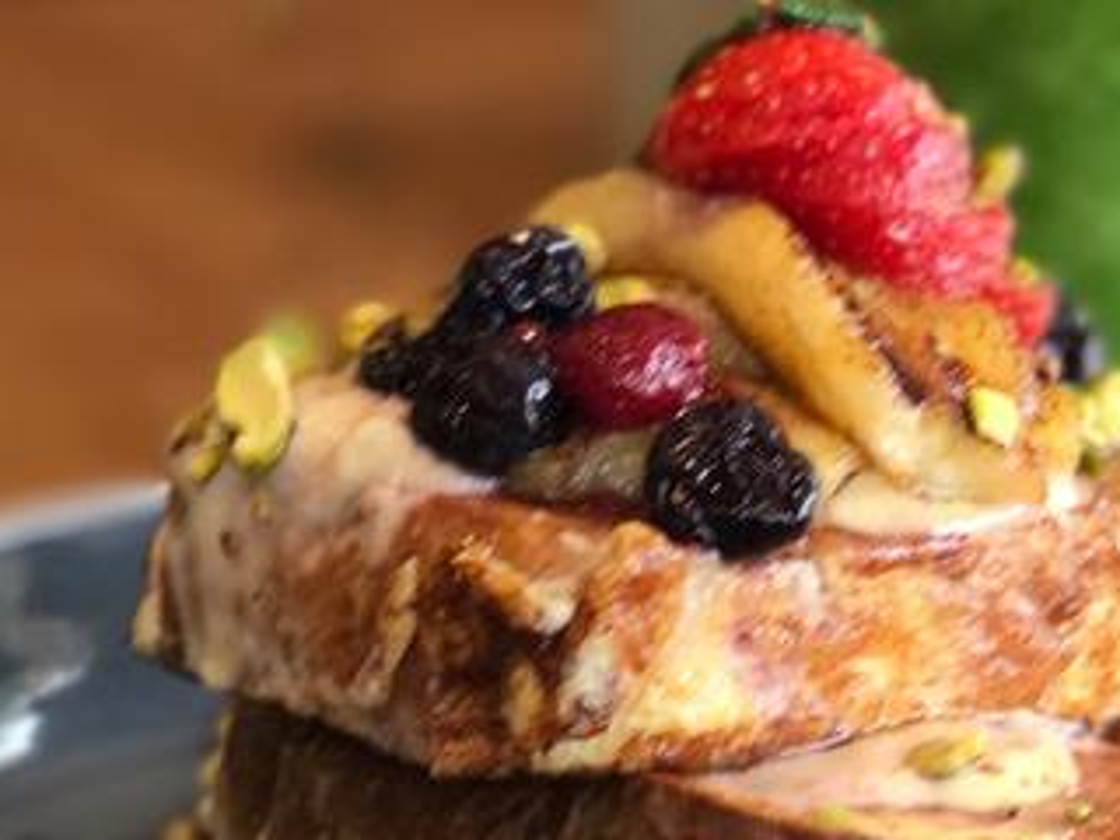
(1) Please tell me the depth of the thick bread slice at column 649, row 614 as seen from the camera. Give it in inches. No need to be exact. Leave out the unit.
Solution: 17
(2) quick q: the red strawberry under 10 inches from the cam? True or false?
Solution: False
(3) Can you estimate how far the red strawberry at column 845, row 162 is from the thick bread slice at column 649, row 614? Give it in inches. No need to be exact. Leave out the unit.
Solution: 2
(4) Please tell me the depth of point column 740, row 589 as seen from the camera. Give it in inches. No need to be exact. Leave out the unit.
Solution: 17
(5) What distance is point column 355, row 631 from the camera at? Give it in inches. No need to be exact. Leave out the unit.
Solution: 18
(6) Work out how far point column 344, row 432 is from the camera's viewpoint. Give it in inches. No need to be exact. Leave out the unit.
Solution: 18
